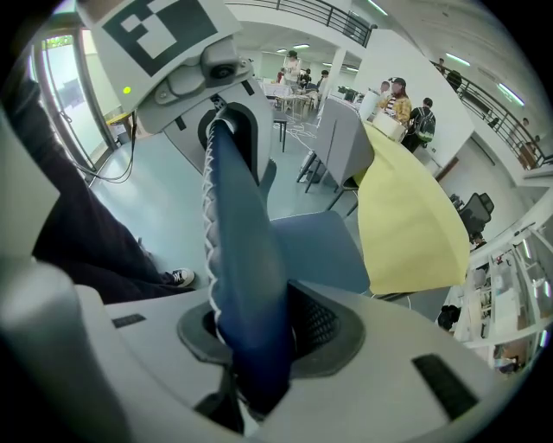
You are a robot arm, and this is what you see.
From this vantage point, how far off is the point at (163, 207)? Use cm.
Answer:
~97.8 centimeters
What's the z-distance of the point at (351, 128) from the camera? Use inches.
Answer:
~18.6 inches
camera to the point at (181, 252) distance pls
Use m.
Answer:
~0.807 meters
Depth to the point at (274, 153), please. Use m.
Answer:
~1.606 meters
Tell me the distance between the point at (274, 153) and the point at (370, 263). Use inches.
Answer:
~61.6 inches
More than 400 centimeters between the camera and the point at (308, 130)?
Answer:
No
